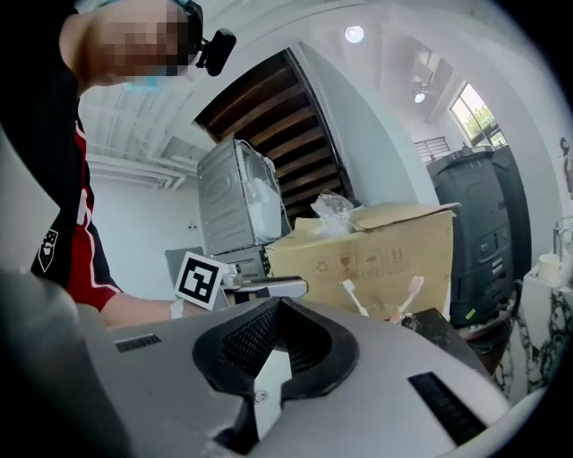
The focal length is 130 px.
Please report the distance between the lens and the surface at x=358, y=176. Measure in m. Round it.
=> Approx. 1.31 m
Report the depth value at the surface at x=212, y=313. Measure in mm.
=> Approx. 73 mm
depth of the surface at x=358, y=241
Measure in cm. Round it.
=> Approx. 29 cm
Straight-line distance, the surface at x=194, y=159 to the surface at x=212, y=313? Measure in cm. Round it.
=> Approx. 240 cm
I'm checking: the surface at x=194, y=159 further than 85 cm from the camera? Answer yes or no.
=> Yes
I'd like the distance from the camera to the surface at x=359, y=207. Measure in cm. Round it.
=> Approx. 113 cm
